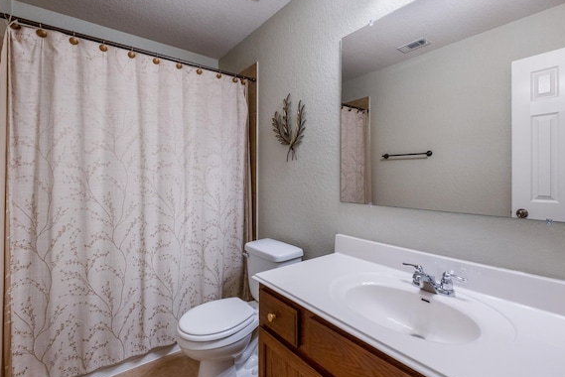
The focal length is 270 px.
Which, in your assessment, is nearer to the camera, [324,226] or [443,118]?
[443,118]

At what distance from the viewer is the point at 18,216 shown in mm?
1394

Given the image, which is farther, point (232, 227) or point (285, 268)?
point (232, 227)

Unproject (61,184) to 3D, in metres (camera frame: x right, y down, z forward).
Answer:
(-1.19, -0.03, 1.48)

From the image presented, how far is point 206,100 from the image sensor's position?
1.94 meters

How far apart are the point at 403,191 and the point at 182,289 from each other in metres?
1.58

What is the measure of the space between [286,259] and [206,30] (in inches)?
72.5

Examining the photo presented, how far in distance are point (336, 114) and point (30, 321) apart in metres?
1.93

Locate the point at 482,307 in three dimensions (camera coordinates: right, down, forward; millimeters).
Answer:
(617, 365, 811)

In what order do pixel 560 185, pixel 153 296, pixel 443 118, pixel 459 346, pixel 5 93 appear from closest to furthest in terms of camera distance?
pixel 459 346 → pixel 560 185 → pixel 443 118 → pixel 5 93 → pixel 153 296

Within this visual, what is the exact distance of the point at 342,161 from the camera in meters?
1.41

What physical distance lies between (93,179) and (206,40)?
1440 mm

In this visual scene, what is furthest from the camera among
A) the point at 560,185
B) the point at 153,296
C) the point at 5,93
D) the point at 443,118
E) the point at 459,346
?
the point at 153,296

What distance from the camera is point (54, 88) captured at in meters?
1.46

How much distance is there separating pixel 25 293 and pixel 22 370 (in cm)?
39

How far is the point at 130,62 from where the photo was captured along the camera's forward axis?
1.66m

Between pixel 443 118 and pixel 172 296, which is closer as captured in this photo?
pixel 443 118

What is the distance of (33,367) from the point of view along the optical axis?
1.47m

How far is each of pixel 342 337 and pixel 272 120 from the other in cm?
150

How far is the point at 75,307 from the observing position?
1.56 metres

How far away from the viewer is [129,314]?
1.71m

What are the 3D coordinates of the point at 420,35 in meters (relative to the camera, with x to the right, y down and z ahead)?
(0.58, -0.65, 1.09)

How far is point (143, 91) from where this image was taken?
1.71m
